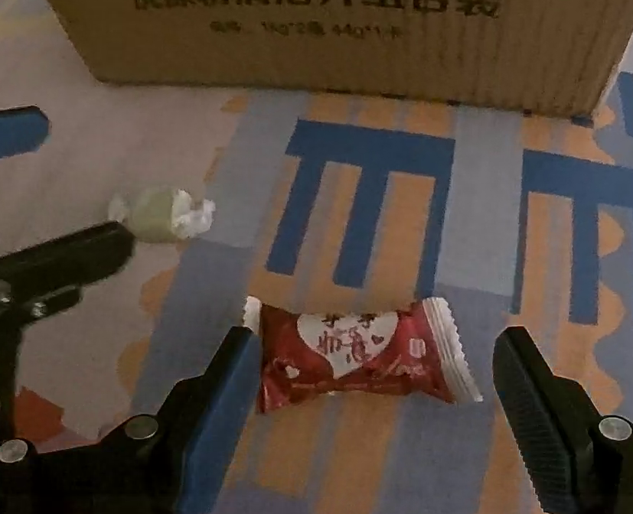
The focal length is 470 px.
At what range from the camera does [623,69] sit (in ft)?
0.540

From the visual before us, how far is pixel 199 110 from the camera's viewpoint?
0.194 metres

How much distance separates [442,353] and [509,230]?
0.169 feet

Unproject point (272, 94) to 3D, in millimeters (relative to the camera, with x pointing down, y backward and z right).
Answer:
(-68, -189, -19)

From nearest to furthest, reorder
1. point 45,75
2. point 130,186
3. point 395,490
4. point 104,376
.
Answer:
point 395,490 < point 104,376 < point 130,186 < point 45,75

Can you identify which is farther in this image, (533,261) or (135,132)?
(135,132)

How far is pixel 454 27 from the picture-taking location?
13.2 centimetres

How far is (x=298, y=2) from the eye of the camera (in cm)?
13.9

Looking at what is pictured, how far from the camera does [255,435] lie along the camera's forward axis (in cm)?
13.6

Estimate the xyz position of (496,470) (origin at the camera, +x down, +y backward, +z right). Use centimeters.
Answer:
(6.3, -11.8, 4.9)

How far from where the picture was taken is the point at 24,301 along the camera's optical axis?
0.101 meters

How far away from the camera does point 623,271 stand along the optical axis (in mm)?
133

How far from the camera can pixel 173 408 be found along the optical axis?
8.9 centimetres

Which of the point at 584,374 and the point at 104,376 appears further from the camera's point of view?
the point at 104,376

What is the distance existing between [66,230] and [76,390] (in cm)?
6.9

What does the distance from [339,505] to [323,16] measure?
153 mm

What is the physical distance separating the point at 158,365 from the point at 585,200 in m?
0.158

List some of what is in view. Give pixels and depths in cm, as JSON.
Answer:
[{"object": "white heart", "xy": [360, 357], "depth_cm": 12.0}]
